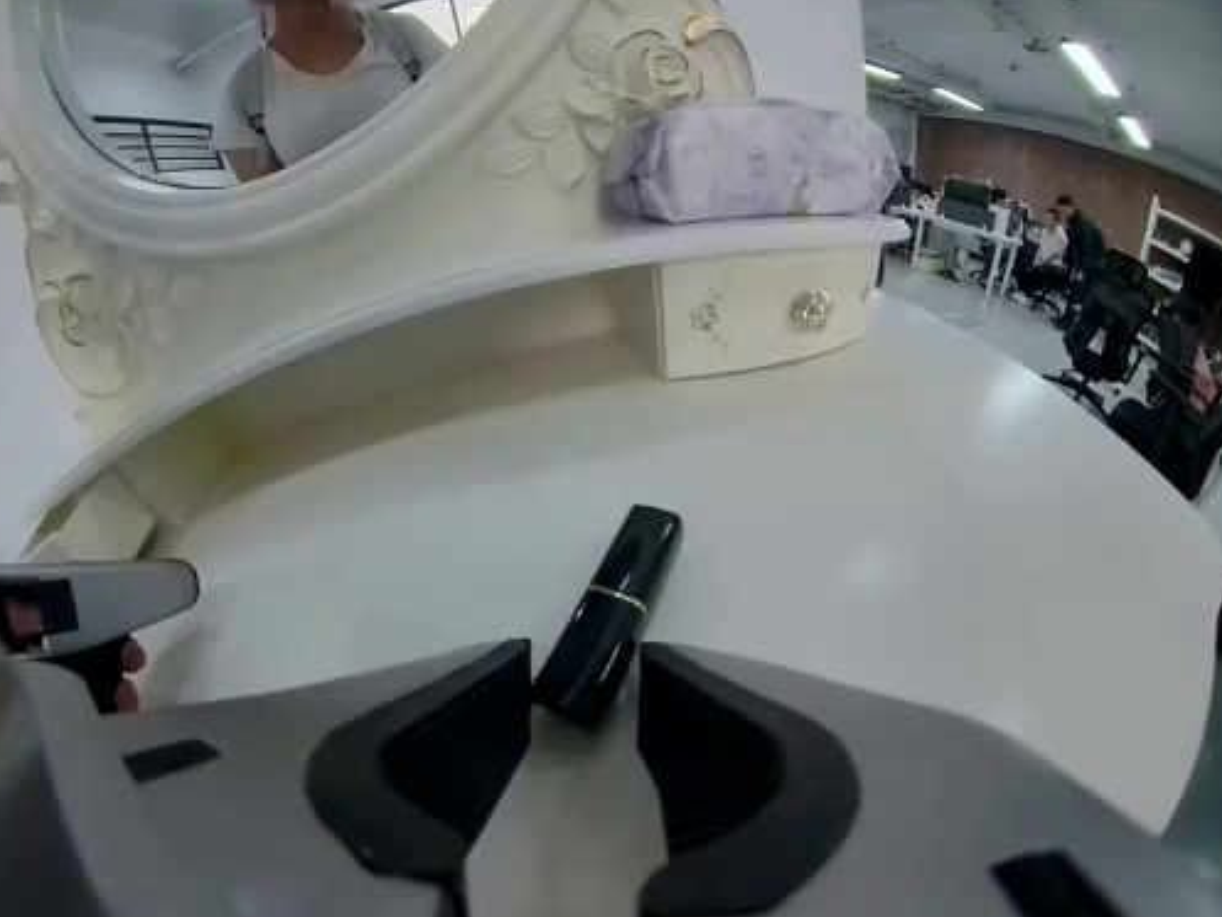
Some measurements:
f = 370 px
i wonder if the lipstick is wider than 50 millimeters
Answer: nope
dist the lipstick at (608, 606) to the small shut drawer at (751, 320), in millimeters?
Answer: 173
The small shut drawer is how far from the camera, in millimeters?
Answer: 196
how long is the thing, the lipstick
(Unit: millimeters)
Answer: 76
